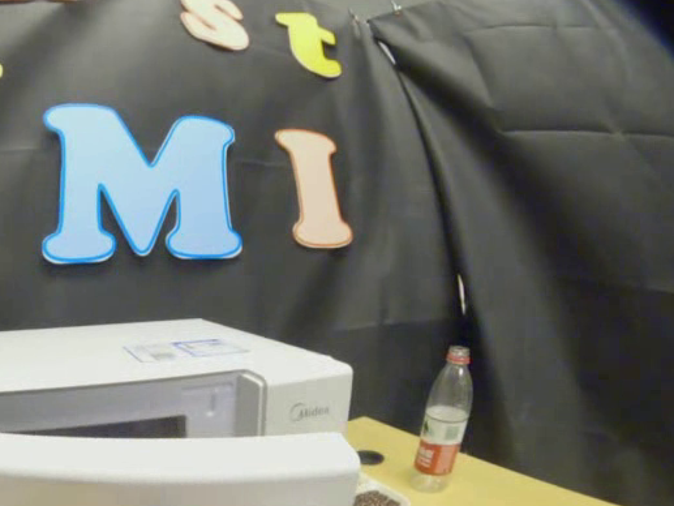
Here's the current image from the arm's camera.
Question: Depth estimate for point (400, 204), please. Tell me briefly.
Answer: Estimated at 43.7 inches.

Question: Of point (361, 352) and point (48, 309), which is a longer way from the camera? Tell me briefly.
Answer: Point (361, 352) is further away.

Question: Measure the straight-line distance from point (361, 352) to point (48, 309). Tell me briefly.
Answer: Close to 25.4 inches.

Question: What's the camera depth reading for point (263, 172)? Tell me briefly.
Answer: Approximately 33.0 inches.

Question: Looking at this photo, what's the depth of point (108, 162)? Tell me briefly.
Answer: Its depth is about 23.8 inches.

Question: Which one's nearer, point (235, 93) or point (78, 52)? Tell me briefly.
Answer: Point (78, 52), I think.

